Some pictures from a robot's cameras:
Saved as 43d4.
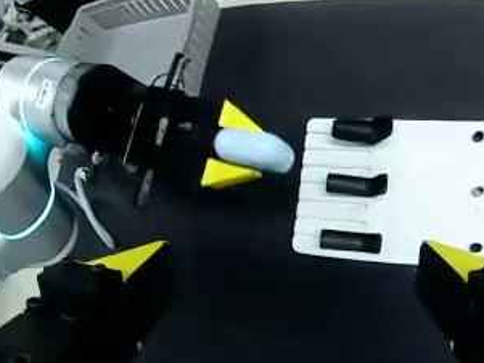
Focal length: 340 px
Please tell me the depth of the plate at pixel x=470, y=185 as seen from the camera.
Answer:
It's about 11.7 inches away.
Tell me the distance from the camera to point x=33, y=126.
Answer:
12.6 inches, roughly.
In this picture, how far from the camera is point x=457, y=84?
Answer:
Point x=457, y=84 sits about 12.7 inches away.
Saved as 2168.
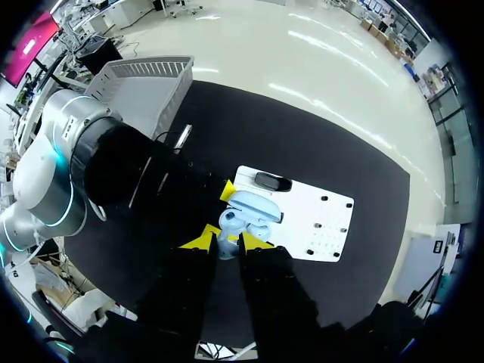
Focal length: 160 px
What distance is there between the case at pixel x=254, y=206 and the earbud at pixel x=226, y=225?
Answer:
About 1.2 inches, straight-line.
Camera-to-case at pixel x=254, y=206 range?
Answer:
The camera is 5.1 inches from the case at pixel x=254, y=206.
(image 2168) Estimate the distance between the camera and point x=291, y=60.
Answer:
Point x=291, y=60 sits about 52.0 inches away.
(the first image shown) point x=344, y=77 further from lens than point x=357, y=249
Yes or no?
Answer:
yes
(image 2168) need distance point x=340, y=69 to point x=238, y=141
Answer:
83.0 inches or so.
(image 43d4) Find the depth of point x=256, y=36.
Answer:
Depth: 18.1 inches.
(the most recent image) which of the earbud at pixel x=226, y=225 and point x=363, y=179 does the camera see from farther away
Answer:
Farther: point x=363, y=179
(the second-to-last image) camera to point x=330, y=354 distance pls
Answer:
Maybe 13.4 inches.
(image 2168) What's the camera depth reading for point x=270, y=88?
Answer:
Roughly 49.0 inches.
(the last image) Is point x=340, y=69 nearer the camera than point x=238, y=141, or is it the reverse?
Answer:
The nearer one is point x=238, y=141.
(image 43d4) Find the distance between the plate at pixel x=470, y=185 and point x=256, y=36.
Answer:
About 13.8 inches, straight-line.
